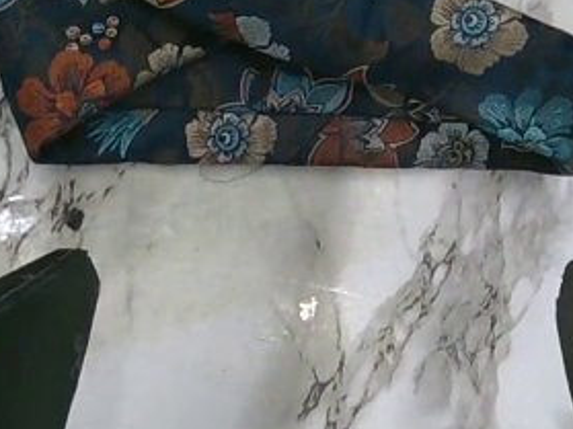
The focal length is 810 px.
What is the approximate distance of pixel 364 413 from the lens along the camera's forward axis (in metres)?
0.249

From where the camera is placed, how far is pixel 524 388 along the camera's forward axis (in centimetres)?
25.6

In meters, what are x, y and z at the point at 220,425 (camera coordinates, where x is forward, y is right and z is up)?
(0.243, -0.019, -0.062)

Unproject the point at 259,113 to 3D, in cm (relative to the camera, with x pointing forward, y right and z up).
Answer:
(21.3, -0.7, 2.7)

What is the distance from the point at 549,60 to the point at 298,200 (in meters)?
0.078

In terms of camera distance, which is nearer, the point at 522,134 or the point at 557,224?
the point at 522,134

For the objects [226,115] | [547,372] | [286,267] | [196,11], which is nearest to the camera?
[196,11]

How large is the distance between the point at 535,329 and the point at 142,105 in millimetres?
139

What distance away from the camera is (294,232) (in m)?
0.231

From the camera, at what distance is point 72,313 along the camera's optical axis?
0.469ft

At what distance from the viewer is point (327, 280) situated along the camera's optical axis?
0.774ft

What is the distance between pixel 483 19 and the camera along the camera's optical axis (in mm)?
193

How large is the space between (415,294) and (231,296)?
0.181 feet

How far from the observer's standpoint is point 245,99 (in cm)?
21.1

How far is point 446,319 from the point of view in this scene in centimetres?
24.5

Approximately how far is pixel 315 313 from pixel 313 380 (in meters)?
0.022

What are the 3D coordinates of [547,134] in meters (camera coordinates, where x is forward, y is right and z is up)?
(0.207, 0.069, 0.021)

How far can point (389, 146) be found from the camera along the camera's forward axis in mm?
220

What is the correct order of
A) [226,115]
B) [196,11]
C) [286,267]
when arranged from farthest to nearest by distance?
[286,267] → [226,115] → [196,11]

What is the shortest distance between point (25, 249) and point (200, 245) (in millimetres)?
46

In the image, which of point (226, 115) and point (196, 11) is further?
point (226, 115)

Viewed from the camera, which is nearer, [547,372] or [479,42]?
[479,42]

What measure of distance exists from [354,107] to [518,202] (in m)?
0.062
